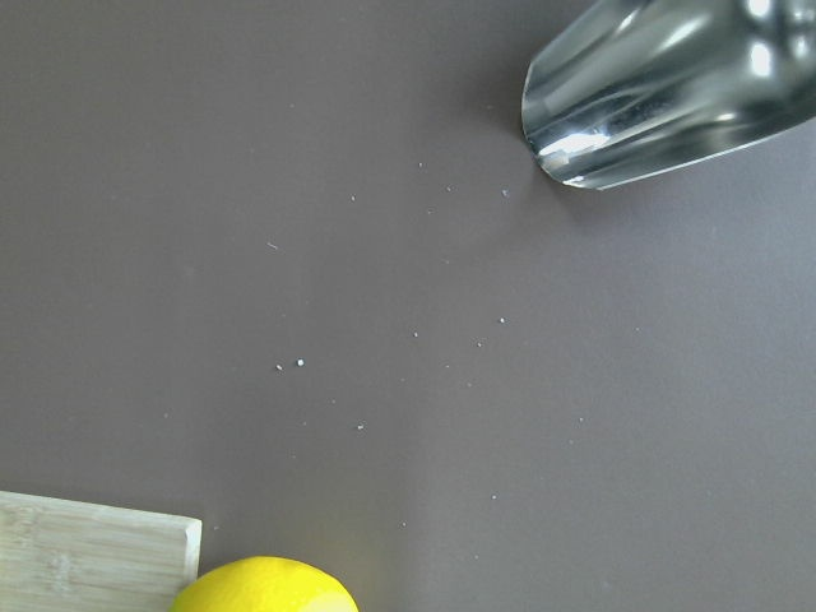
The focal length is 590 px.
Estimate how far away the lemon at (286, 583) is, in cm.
26.6
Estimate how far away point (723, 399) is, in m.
0.29
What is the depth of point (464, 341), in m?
0.29
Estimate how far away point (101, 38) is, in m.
0.31
